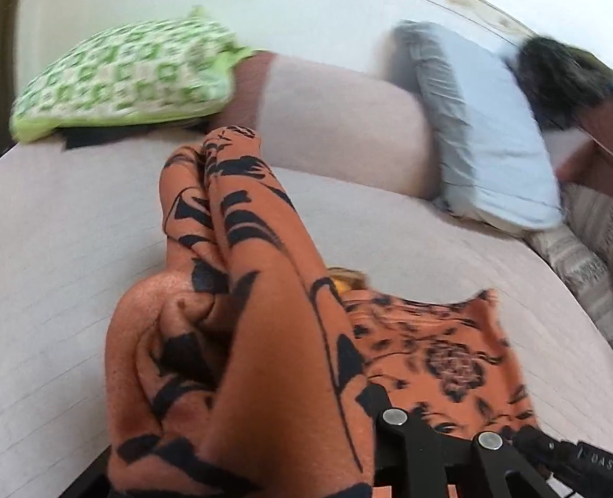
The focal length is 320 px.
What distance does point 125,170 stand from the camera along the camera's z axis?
1.601 feet

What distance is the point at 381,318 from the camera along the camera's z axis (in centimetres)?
29.4

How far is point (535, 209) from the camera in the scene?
0.568 meters

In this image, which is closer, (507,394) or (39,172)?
(507,394)

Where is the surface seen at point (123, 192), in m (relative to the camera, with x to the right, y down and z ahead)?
(-0.287, -0.094, 0.440)

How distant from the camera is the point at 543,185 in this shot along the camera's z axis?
585mm

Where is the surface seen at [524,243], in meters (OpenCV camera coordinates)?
(0.541, -0.025, 0.657)

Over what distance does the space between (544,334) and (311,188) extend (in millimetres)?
492

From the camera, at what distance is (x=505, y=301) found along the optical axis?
44.6 cm

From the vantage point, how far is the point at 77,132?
1.628ft

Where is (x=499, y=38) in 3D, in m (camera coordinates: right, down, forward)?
(0.598, -0.678, 0.695)

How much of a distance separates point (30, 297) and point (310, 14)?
35.39 inches

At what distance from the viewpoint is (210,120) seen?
0.629 m

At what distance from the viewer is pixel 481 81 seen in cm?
59.7

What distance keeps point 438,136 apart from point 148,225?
0.583 m

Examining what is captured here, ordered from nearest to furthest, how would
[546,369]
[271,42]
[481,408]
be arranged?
[481,408] < [546,369] < [271,42]

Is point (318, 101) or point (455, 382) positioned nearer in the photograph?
point (455, 382)

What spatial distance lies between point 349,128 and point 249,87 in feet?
0.734

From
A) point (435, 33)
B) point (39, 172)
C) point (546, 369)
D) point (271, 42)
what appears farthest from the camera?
point (271, 42)

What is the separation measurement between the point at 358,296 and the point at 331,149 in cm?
40.7

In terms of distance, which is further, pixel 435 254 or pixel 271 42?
pixel 271 42

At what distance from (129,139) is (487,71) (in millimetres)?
862

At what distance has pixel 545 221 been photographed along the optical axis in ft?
1.887
